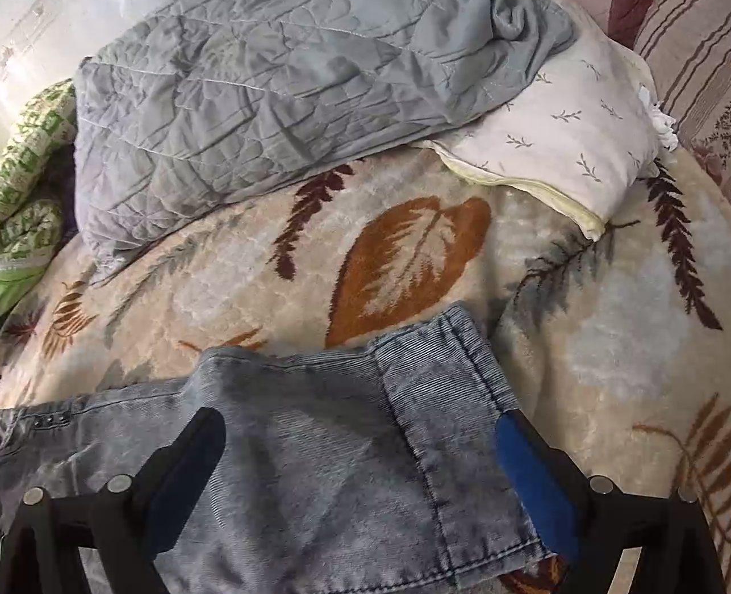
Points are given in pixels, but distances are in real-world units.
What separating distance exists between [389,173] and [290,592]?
350 mm

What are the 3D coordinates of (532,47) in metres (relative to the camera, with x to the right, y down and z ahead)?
(0.153, -0.228, 0.230)

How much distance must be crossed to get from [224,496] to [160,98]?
1.285 ft

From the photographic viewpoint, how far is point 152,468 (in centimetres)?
7.5

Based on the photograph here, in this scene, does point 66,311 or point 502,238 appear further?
point 66,311

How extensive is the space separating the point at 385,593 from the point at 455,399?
109mm

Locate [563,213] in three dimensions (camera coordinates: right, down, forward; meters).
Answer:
(0.154, -0.066, 0.236)

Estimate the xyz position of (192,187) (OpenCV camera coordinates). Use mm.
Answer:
(-185, -120, 330)

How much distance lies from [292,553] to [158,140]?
38.5cm

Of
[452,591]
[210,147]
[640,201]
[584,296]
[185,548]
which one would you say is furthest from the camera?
[210,147]

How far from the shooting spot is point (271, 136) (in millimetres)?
298

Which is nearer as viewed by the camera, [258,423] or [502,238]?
[258,423]

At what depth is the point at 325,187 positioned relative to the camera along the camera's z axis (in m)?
0.35

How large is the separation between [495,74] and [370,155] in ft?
0.52

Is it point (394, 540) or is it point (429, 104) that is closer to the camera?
point (394, 540)

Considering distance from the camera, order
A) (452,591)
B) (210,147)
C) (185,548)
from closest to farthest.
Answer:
(452,591), (185,548), (210,147)

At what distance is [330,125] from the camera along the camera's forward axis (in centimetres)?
30.2

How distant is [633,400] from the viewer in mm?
159

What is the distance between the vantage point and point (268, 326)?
272mm

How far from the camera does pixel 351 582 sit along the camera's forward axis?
0.408 ft

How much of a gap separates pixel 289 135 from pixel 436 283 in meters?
0.19

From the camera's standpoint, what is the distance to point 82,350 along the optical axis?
0.32m

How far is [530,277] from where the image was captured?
0.22 meters
